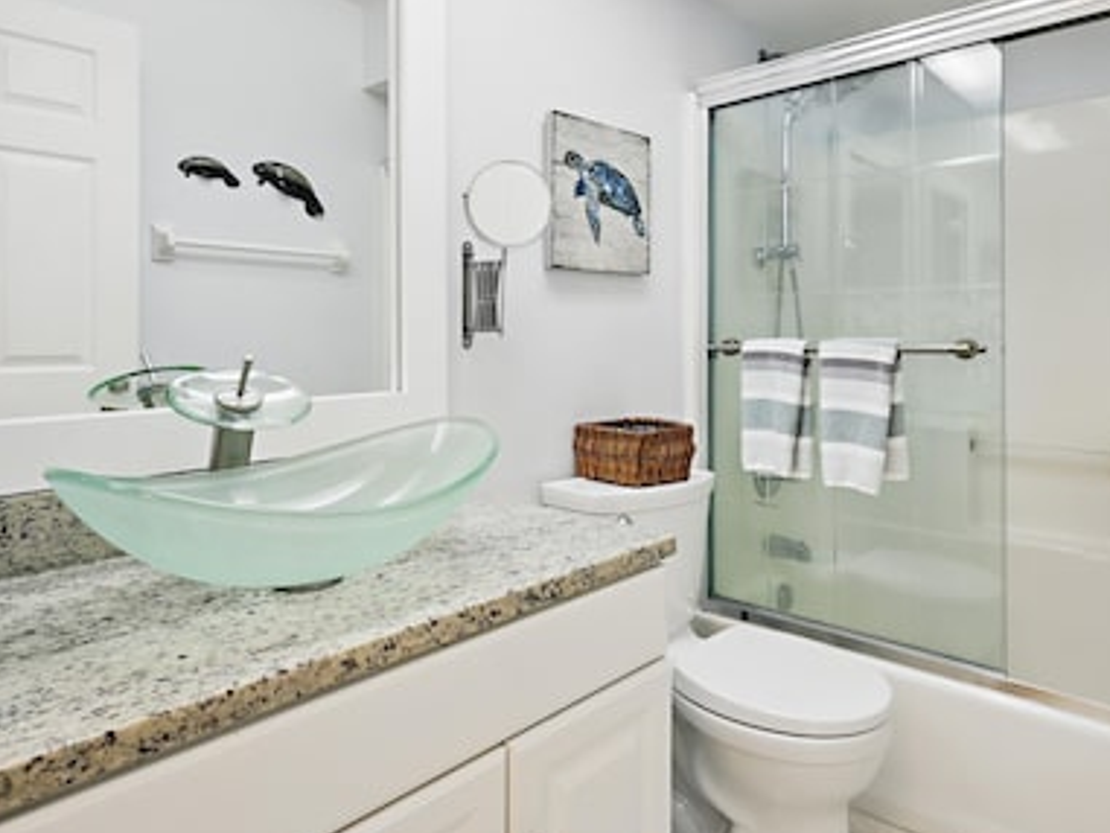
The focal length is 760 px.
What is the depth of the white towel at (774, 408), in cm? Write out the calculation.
Edge pixels: (774, 337), (775, 479)
Physical size ~ 37.8 cm
Size in pixels = sqrt((775 - 774)**2 + (479 - 337)**2) = 142 px
Depth = focal length * physical size / size in pixels = 760 * 37.8 / 142 = 202.3 cm
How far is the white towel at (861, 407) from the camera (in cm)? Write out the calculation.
Edge pixels: (856, 338), (864, 494)
Physical size ~ 38.6 cm
Size in pixels = sqrt((864 - 856)**2 + (494 - 338)**2) = 156 px
Depth = focal length * physical size / size in pixels = 760 * 38.6 / 156 = 188.1 cm
